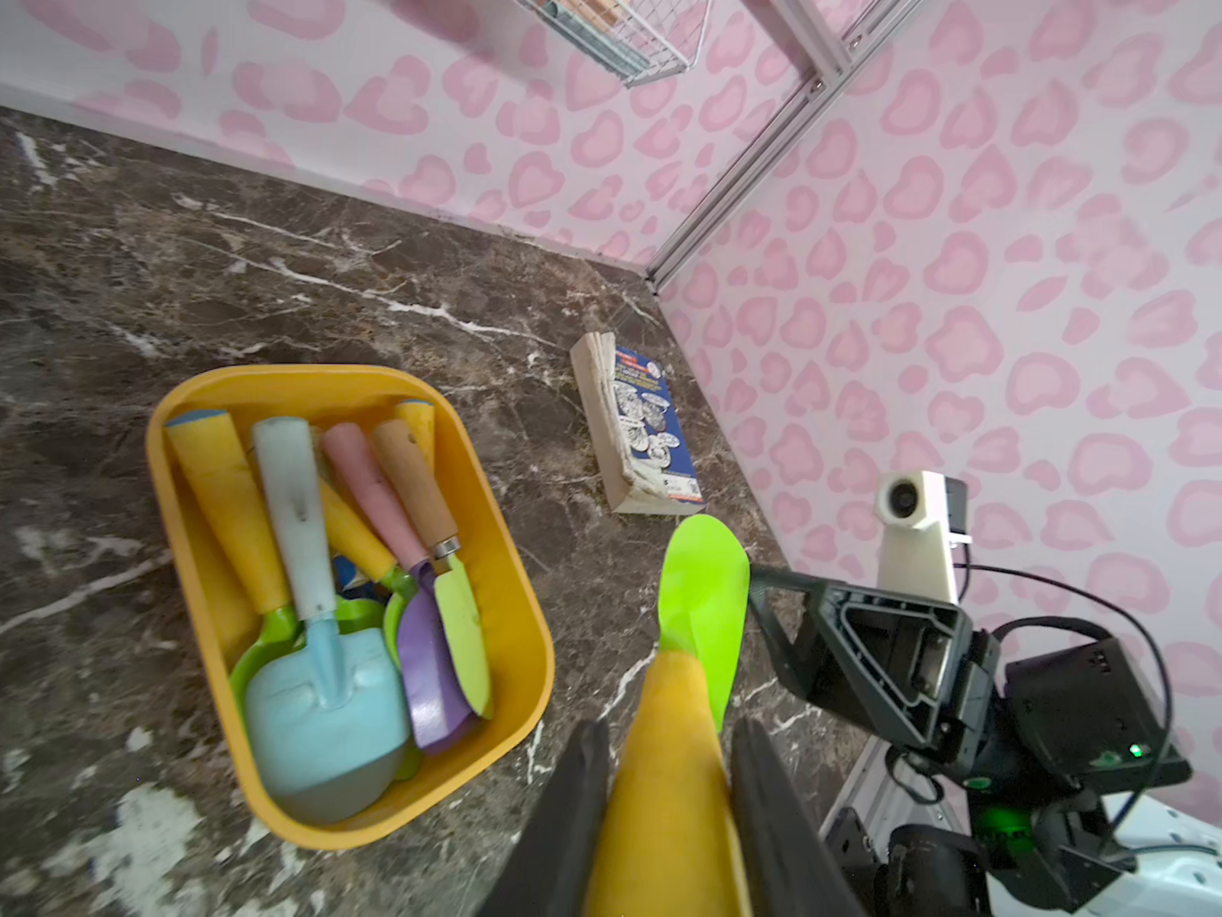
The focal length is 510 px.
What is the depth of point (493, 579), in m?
0.353
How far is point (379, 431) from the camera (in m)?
0.324
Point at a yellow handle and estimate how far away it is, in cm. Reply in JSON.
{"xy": [668, 854], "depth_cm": 6.2}
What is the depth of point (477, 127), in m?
0.524
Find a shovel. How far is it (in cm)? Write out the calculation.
Position in the image: (439, 708)
Opposite edges: (351, 423), (451, 742)
Apparent span = sqrt((451 - 351)**2 + (742 - 423)**2) = 334 px
Actual span ~ 19.5 cm
Depth = focal length * actual span / apparent span = 510 * 19.5 / 334 = 29.8 cm
